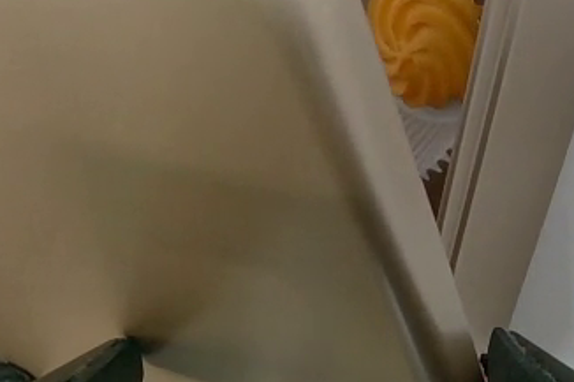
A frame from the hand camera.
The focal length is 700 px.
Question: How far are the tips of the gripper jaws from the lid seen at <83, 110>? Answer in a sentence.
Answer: The separation between the fingertips and the lid seen at <83, 110> measures 7.2 cm.

